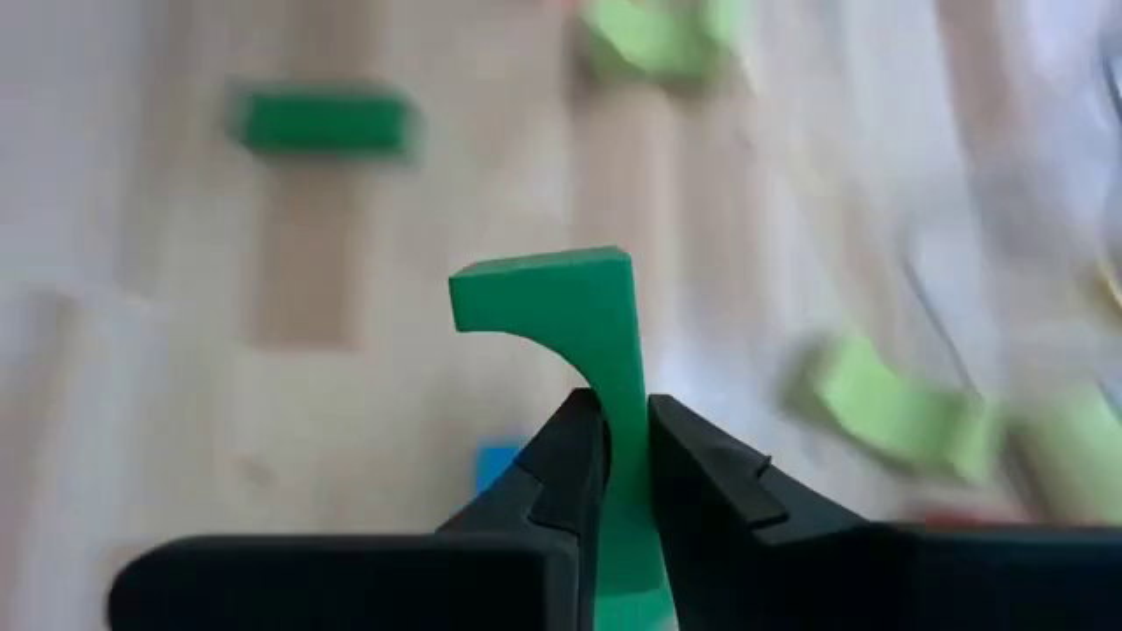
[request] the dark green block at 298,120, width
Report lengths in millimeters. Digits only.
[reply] 29
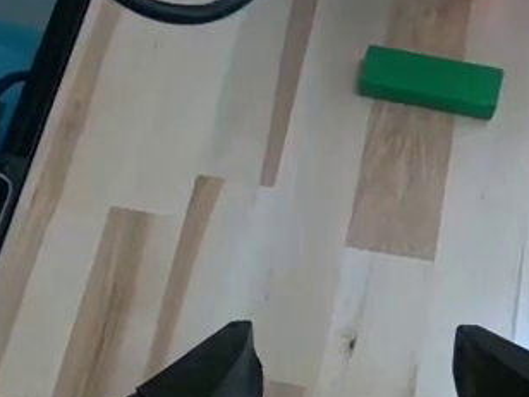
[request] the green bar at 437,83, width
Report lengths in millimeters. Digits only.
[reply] 28
